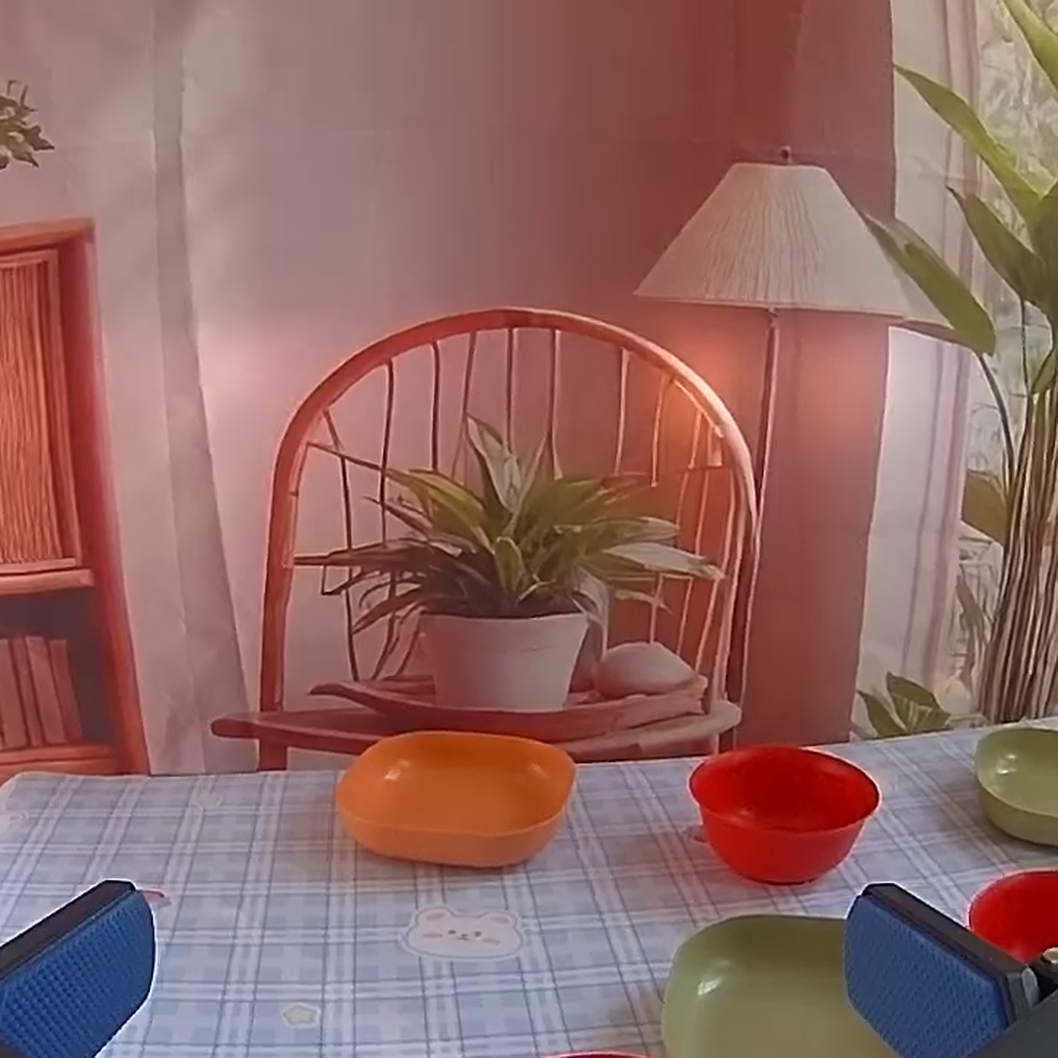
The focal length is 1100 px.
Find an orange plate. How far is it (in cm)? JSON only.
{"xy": [414, 796], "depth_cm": 68.7}
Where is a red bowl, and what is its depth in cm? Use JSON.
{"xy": [787, 790], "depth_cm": 64.5}
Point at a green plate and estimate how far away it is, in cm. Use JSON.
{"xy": [1054, 764], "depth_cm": 68.8}
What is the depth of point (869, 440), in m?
0.852
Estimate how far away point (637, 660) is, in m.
0.896
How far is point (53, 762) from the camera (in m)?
0.865
